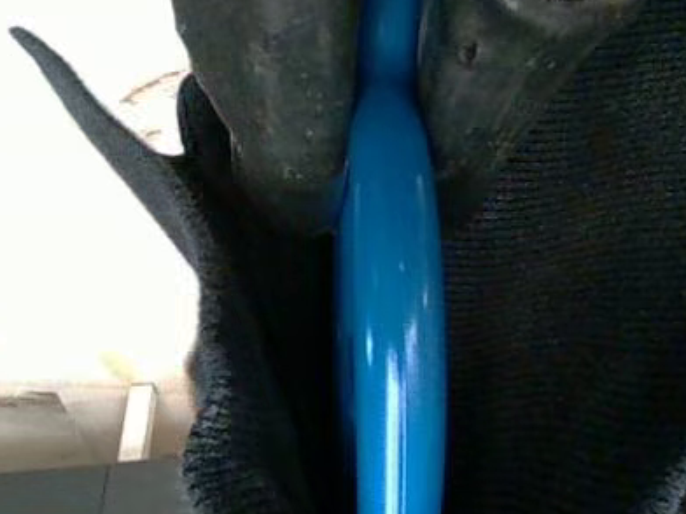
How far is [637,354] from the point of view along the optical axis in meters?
0.084

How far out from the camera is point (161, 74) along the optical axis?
86.9cm

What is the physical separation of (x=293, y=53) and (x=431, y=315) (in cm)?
2.7

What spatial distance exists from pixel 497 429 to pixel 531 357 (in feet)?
0.036

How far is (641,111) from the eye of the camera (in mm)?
96

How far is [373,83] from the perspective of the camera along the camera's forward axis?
2.58 inches

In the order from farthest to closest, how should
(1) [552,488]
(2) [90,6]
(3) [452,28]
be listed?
(2) [90,6] → (1) [552,488] → (3) [452,28]

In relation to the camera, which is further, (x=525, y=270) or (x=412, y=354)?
(x=525, y=270)

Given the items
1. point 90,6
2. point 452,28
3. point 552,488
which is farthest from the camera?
point 90,6

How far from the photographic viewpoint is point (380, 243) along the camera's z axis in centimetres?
6.4

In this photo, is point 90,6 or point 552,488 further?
point 90,6

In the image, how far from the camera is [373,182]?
6.4 centimetres

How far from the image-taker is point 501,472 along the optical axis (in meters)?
0.085

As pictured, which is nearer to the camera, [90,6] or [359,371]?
[359,371]

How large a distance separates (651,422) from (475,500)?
23mm

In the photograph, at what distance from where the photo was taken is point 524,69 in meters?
0.061

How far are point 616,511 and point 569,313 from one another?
29 mm

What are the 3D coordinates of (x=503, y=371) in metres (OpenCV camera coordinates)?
(0.022, 0.016, 0.095)

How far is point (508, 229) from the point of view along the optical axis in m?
0.103

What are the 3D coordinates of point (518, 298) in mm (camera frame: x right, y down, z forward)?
(25, 6, 99)

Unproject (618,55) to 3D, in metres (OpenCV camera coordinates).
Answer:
(0.039, -0.028, 0.097)
